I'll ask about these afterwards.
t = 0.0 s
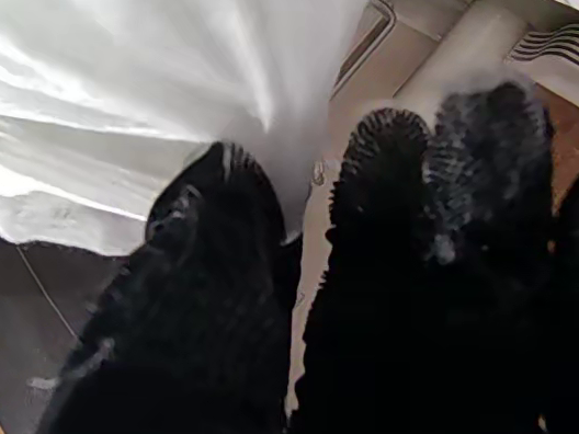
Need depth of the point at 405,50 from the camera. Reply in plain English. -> Looks like 53.8 centimeters.
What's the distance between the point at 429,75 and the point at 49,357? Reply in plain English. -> roughly 48.2 centimeters
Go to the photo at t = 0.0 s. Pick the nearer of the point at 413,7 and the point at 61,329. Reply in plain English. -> Going with the point at 413,7.
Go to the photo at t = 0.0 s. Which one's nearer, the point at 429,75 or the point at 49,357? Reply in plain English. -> The point at 429,75 is nearer.
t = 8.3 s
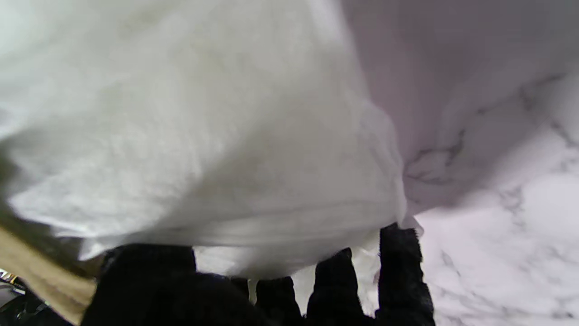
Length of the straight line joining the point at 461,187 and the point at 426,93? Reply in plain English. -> My estimate is 5.5 centimeters.
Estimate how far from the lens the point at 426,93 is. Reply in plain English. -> 10.4 centimeters or so.
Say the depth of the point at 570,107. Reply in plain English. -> Its depth is about 8.7 centimeters.
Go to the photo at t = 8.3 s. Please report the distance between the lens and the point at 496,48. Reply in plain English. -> Estimated at 8.5 centimeters.
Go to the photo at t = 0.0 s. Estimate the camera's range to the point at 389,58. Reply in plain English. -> Around 54.5 centimeters.
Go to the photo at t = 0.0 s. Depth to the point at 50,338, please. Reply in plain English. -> Depth: 65.6 centimeters.
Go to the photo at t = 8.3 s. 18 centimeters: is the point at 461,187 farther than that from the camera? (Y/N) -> N
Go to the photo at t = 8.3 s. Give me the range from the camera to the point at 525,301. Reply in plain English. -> 16.0 centimeters from the camera.
